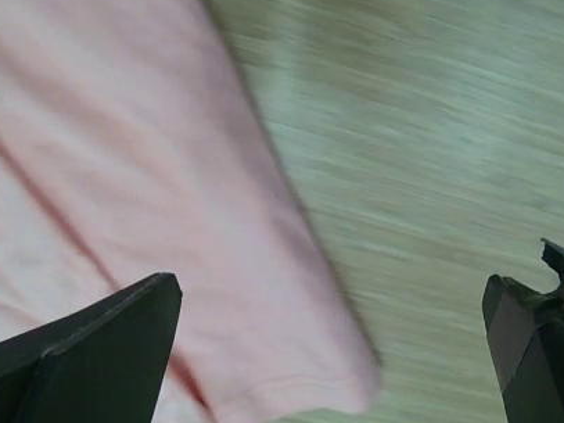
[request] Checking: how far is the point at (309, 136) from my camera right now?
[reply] 24.6 centimeters.
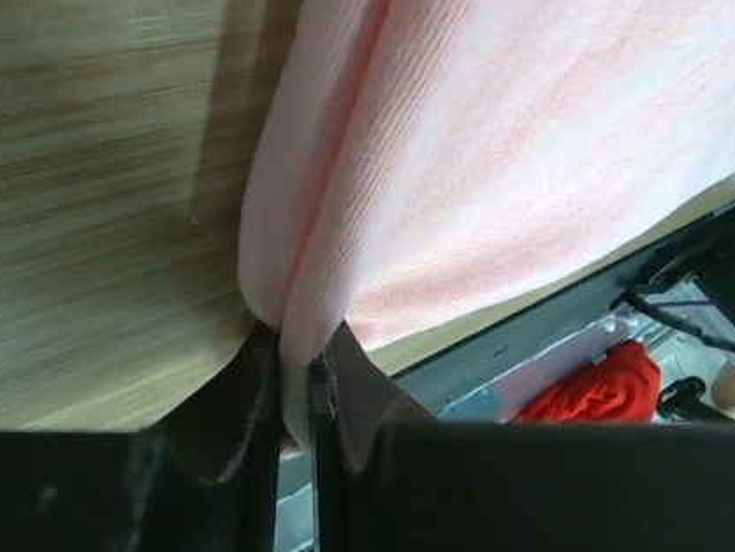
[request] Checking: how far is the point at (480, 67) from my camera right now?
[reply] 10.1 centimeters.
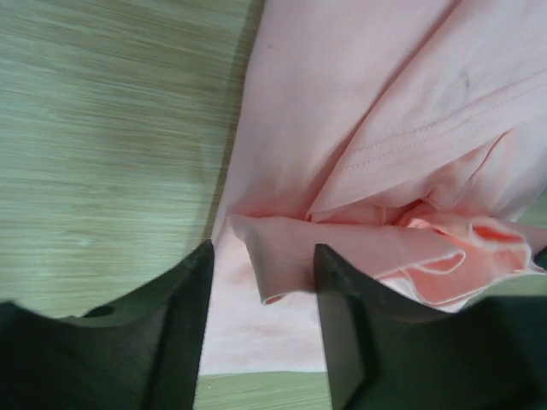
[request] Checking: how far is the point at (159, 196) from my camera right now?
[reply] 16.2 centimeters.
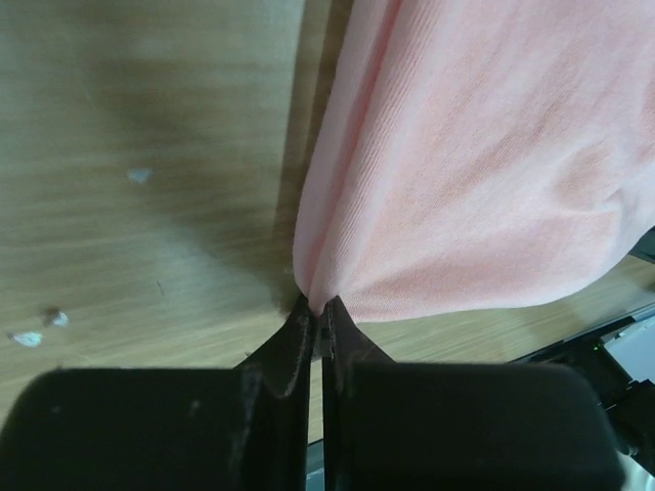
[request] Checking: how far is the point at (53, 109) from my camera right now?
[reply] 6.7 centimeters.
